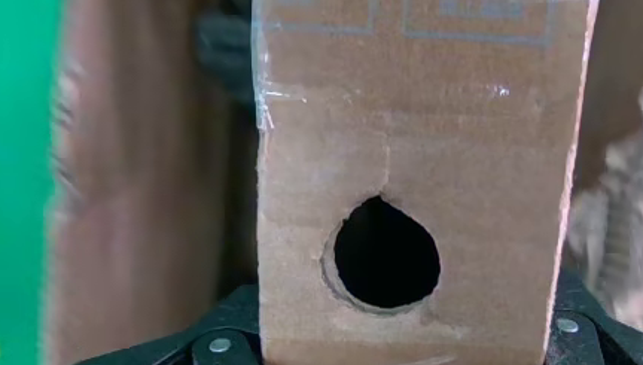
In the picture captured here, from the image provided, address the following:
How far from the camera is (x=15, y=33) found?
1.731 feet

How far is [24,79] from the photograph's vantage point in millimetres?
529

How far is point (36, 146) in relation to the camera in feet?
1.746

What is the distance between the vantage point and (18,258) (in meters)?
0.538

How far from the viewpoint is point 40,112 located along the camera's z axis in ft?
1.739
